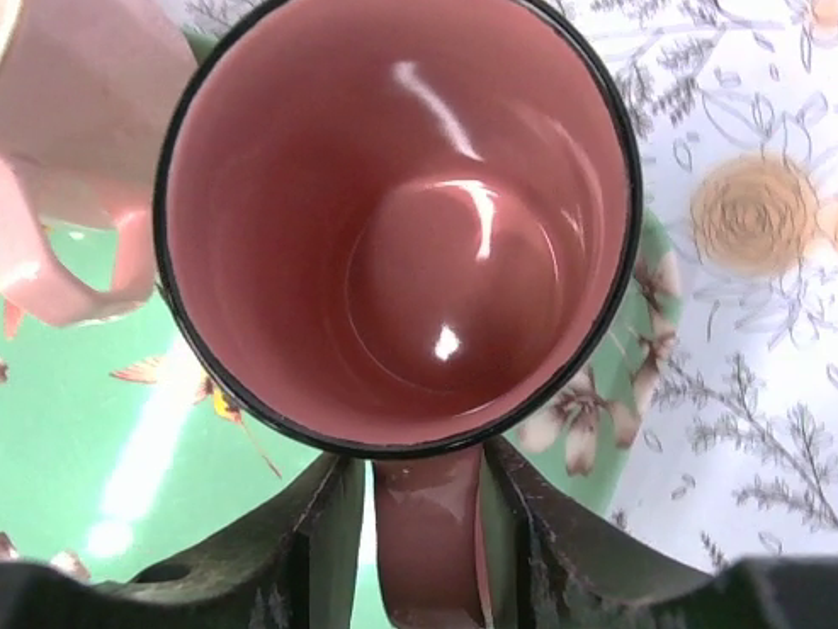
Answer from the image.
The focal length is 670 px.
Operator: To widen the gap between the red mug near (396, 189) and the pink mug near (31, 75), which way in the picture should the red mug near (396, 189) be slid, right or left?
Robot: Right
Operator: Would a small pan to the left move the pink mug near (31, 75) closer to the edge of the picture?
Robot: No
